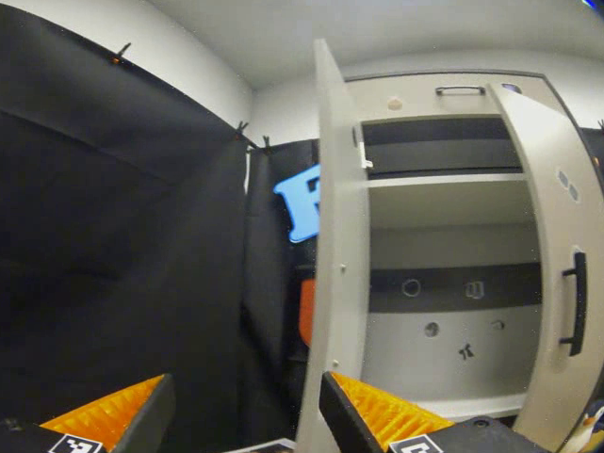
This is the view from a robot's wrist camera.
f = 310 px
Checking the white cabinet located at (448, 202) against the point at (188, 142), the one with less depth is the white cabinet located at (448, 202).
Checking the point at (172, 159) against the point at (219, 262), the one with less depth is the point at (172, 159).
Checking the point at (305, 71) against the point at (293, 185), the one with less depth is the point at (293, 185).
